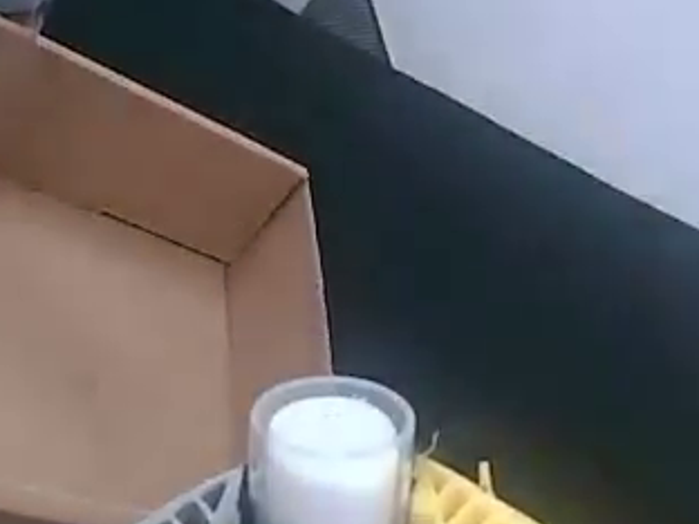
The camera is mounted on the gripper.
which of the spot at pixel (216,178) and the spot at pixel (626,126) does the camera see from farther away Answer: spot at pixel (626,126)
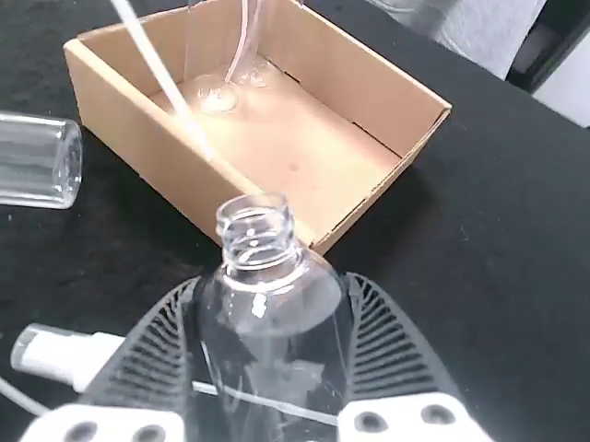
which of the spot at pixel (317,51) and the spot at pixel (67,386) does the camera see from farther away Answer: spot at pixel (317,51)
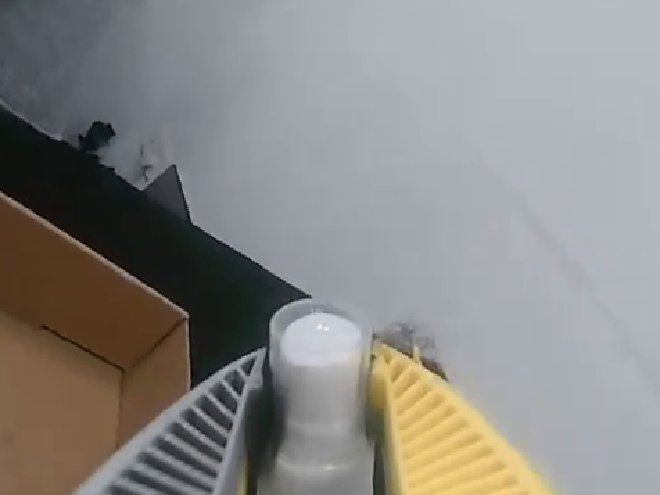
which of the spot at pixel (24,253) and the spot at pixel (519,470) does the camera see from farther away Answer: spot at pixel (24,253)
